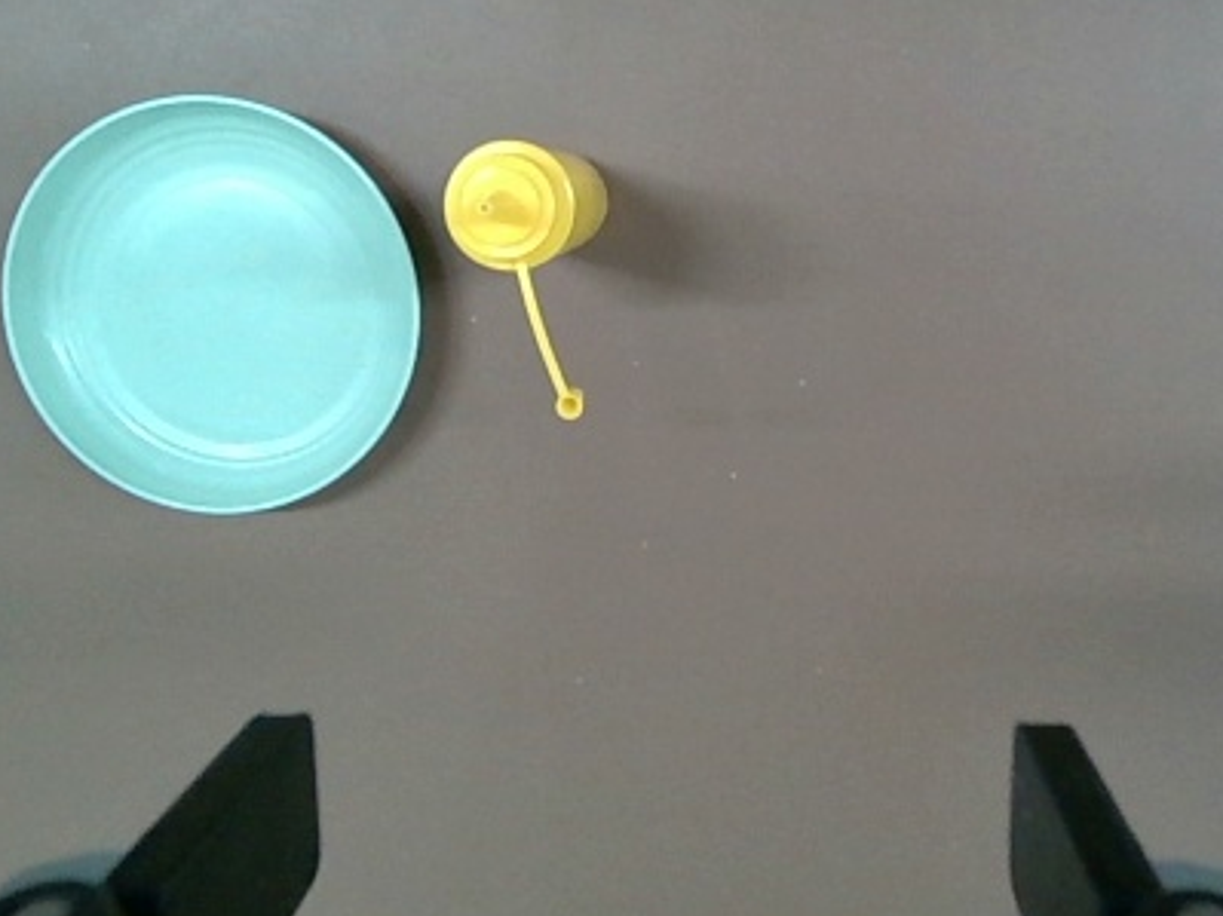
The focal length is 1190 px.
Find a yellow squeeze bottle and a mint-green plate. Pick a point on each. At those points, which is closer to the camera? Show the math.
Yellow squeeze bottle: pixel (522, 203), depth ≈ 42.2 cm
Mint-green plate: pixel (209, 280), depth ≈ 57.3 cm
Comparison: 42.2 < 57.3
Answer: yellow squeeze bottle
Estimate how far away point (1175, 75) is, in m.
0.555
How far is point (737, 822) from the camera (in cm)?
60.9
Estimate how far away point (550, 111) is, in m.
0.564
